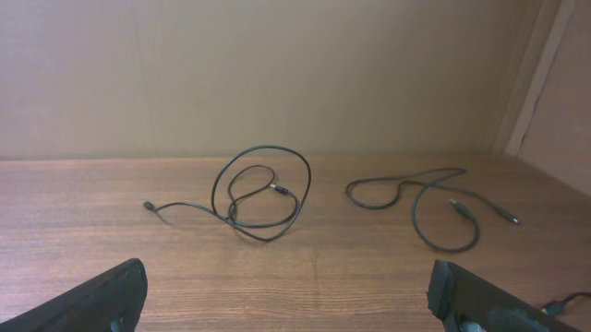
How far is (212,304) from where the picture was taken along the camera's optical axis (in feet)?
0.98

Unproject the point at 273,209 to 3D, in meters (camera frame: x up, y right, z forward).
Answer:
(-0.067, -0.028, 0.451)

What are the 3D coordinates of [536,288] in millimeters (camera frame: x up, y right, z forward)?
(-133, 264, 321)

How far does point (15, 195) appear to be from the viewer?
48.0 cm

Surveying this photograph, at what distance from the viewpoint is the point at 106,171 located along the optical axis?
1.825 feet

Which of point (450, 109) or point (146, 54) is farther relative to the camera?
point (450, 109)

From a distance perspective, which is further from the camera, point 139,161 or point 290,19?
point 139,161

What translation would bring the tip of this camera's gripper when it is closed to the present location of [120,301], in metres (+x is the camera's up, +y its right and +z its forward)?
(-0.002, -0.046, -0.015)

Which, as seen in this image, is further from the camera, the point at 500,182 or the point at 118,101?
the point at 118,101

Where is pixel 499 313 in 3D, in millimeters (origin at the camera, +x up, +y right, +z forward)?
(-33, 46, 67)

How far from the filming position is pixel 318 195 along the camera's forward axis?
49.1 centimetres

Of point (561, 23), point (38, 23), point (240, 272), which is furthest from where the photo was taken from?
point (561, 23)

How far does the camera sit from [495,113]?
0.63 metres

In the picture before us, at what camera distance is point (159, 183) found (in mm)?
518

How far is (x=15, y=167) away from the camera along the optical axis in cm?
56.9

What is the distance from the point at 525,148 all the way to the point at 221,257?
660 mm

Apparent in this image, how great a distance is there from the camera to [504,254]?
1.205 ft

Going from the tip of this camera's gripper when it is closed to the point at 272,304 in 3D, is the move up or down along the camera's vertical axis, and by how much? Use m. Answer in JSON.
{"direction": "down", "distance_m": 0.106}

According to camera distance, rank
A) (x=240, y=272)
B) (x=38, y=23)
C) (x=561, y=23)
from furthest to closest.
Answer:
(x=561, y=23)
(x=38, y=23)
(x=240, y=272)

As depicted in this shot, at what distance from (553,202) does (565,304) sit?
0.24 metres

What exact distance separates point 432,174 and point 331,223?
0.26 metres

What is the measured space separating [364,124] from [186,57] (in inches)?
14.68

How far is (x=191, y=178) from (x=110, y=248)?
7.48 inches

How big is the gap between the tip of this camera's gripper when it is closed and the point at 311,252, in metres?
0.28

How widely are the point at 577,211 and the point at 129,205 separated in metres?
0.69

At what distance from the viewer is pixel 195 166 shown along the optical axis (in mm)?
579

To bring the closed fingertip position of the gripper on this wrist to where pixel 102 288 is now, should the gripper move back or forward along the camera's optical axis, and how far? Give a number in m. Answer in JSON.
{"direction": "back", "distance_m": 0.022}
